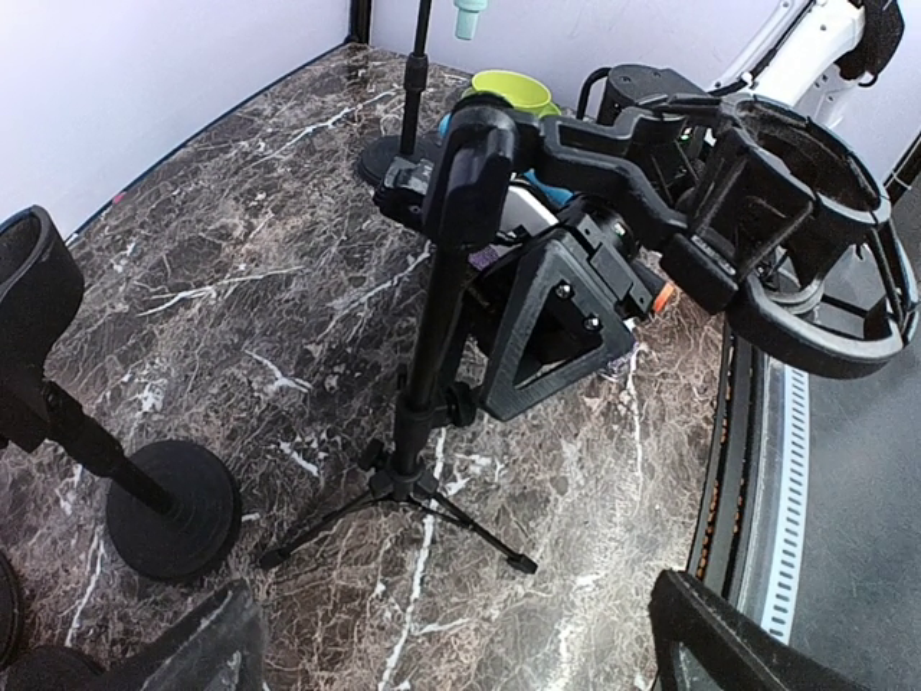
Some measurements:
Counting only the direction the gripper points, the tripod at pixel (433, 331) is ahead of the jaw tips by 11 centimeters.
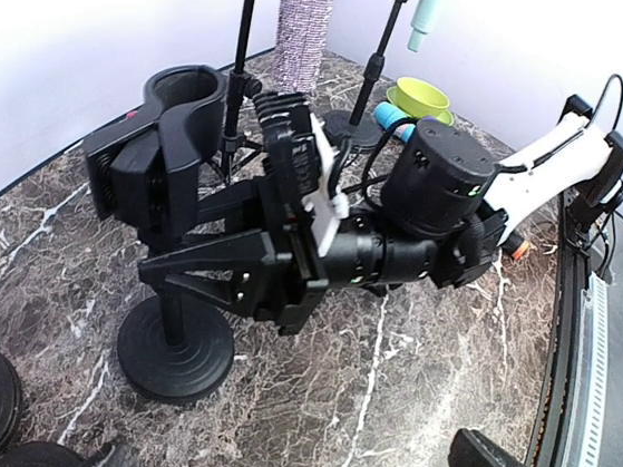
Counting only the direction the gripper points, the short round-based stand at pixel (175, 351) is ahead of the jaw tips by 20 centimeters.
